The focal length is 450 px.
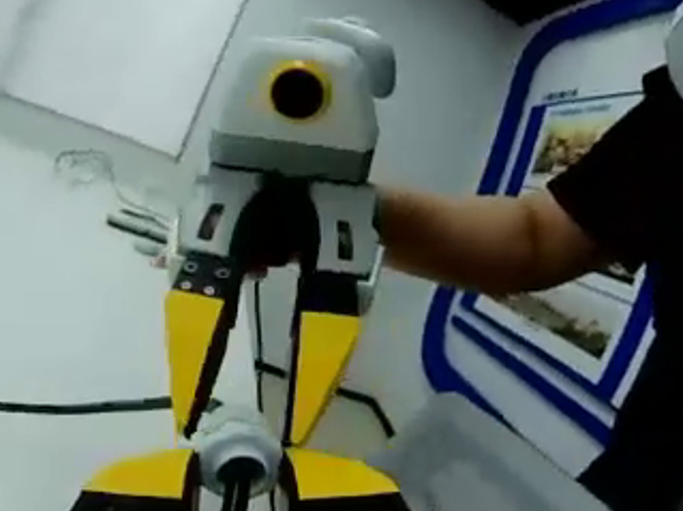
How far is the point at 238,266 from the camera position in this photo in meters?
0.175

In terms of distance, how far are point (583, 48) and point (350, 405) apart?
2.352 m

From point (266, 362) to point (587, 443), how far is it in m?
1.797

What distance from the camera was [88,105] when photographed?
2028 mm

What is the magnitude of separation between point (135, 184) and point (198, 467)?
1.939 metres

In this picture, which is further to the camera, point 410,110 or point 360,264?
point 410,110

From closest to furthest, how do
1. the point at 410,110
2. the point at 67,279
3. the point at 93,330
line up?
the point at 93,330
the point at 67,279
the point at 410,110

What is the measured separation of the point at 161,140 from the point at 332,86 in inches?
88.76

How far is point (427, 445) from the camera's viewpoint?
281 mm

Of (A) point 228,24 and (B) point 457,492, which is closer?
(B) point 457,492

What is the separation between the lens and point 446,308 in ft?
7.619

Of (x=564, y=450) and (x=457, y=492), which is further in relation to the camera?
(x=564, y=450)

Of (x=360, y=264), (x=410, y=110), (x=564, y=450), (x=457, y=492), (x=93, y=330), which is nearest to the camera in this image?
(x=360, y=264)

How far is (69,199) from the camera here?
1.012m

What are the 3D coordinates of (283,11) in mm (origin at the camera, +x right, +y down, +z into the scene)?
(-253, -1310, 2180)

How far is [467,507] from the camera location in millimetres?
240

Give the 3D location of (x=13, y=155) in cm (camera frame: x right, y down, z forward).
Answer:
(-114.4, -36.7, 127.5)

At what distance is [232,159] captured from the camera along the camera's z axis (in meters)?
0.198

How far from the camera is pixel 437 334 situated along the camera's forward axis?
7.594 feet

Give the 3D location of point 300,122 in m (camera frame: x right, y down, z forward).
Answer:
(-0.016, -0.058, 0.191)

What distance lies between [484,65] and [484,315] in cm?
150.7

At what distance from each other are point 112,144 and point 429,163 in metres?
1.753

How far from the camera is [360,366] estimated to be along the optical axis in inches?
103.72
